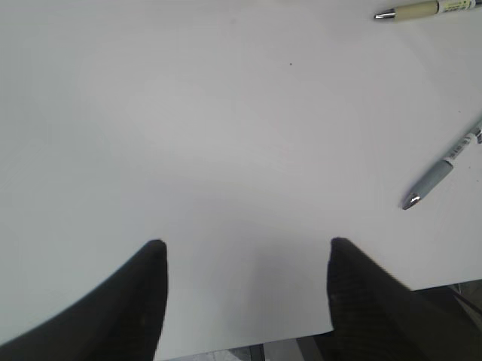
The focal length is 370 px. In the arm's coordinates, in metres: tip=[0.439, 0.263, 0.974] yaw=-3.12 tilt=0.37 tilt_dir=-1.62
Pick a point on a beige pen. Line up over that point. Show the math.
Beige pen: at (399, 11)
Where the gripper would land: (237, 204)
Error right in the picture ≈ 0.140 m
Error up in the picture ≈ 0.173 m
Picture right, in the arm's axes = (cos(yaw), sin(yaw)) = (cos(-3.12), sin(-3.12)) = (-1.000, -0.022)
Picture up, in the arm's axes = (-sin(yaw), cos(yaw)) = (0.022, -1.000)
Move = error right × picture right + error up × picture up = 0.140 × (-1.000, -0.022) + 0.173 × (0.022, -1.000) = (-0.136, -0.176) m
Target = tip + move = (0.439, 0.263) + (-0.136, -0.176) = (0.303, 0.087) m
Distance to move = √((-0.136)² + (-0.176)²) = 0.222 m
Lined up to begin with (within 0.02 m)? 0.222 ≥ 0.02, so no
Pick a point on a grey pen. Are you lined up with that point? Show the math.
Grey pen: at (444, 165)
Where the gripper would land: (237, 204)
Error right in the picture ≈ 0.181 m
Error up in the picture ≈ 0.037 m
Picture right, in the arm's axes = (cos(yaw), sin(yaw)) = (cos(-3.12), sin(-3.12)) = (-1.000, -0.022)
Picture up, in the arm's axes = (-sin(yaw), cos(yaw)) = (0.022, -1.000)
Move = error right × picture right + error up × picture up = 0.181 × (-1.000, -0.022) + 0.037 × (0.022, -1.000) = (-0.180, -0.041) m
Target = tip + move = (0.439, 0.263) + (-0.180, -0.041) = (0.259, 0.222) m
Distance to move = √((-0.180)² + (-0.041)²) = 0.185 m
Lined up (within 0.02 m)? 0.185 ≥ 0.02, so no
